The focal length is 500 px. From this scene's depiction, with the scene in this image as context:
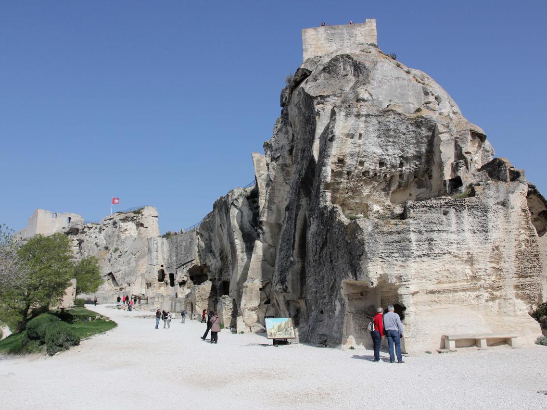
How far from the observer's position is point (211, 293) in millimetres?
34037

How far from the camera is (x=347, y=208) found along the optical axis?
51.5ft

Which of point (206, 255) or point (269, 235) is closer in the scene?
point (269, 235)

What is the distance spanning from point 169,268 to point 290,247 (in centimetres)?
3031

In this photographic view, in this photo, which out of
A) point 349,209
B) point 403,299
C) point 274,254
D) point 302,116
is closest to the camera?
point 403,299

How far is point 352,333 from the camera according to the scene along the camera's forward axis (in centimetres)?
1243

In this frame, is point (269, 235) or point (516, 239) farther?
point (269, 235)

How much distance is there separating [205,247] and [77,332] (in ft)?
67.2

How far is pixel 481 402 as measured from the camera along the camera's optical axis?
22.0 ft

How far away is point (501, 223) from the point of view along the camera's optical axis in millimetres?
12285

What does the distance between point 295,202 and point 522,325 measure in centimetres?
907

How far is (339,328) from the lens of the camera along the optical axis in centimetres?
1294

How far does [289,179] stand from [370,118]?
309 inches

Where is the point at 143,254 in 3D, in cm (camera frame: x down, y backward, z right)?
(496, -5036, -1313)

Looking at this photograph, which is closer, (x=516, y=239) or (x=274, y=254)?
(x=516, y=239)

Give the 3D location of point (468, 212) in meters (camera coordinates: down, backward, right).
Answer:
(0.19, -12.14, 4.74)

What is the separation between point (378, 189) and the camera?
16037 mm

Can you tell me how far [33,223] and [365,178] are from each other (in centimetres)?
5723

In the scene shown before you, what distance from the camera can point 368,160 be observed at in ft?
51.3

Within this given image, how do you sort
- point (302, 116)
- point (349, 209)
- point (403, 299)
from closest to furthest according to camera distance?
point (403, 299)
point (349, 209)
point (302, 116)

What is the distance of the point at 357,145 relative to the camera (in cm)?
1546

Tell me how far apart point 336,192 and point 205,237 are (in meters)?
24.5

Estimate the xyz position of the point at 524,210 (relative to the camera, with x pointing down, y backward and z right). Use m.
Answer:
(0.14, -12.52, 6.27)
